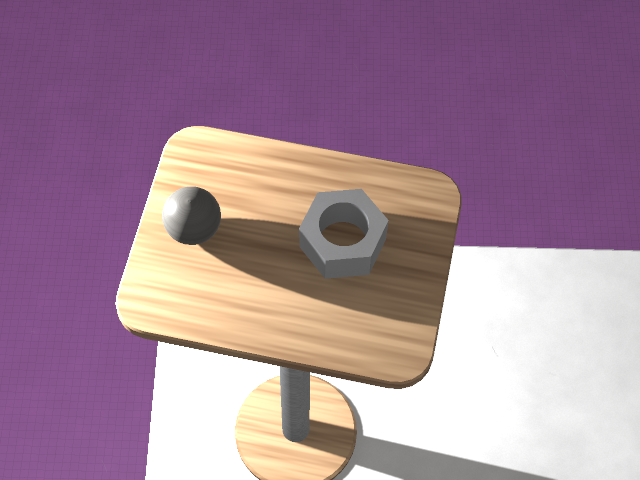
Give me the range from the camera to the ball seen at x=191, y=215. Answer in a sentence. From the viewpoint of this photo, the ball seen at x=191, y=215 is 59.9cm away.
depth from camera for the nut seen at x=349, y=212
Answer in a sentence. The camera sees the nut seen at x=349, y=212 at a depth of 62.0cm.
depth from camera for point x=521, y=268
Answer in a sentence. In camera coordinates, point x=521, y=268 has a depth of 93.9cm.
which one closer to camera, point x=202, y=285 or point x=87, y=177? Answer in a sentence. Of point x=202, y=285 and point x=87, y=177, nearest the camera position is point x=202, y=285.
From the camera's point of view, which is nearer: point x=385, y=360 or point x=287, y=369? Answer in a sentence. In the depth comparison of point x=385, y=360 and point x=287, y=369, the closer one is point x=385, y=360.
